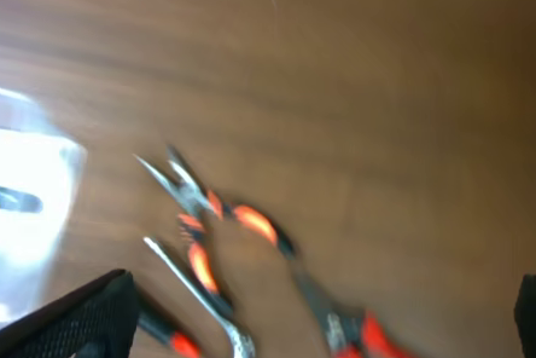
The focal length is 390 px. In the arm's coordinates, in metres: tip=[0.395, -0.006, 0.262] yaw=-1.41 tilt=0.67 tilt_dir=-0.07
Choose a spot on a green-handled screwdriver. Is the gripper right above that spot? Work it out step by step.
Green-handled screwdriver: pixel (0, 197)
Going straight down, the gripper lands at: (273, 250)
Offset right in the picture: about -0.235 m
Offset up in the picture: about 0.042 m
Picture right, in the arm's axes = (cos(yaw), sin(yaw)) = (cos(-1.41), sin(-1.41)) = (0.160, -0.987)
Picture up, in the arm's axes = (-sin(yaw), cos(yaw)) = (0.987, 0.160)
Move = offset right * picture right + offset up * picture up = -0.235 * (0.160, -0.987) + 0.042 * (0.987, 0.160) = (0.004, 0.239) m
New position = tip + move = (0.395, -0.006) + (0.004, 0.239) = (0.399, 0.233) m
Distance to move = sqrt(0.004^2 + 0.239^2) = 0.239 m
Lined up (within 0.02 m)? 0.239 >= 0.02, so no
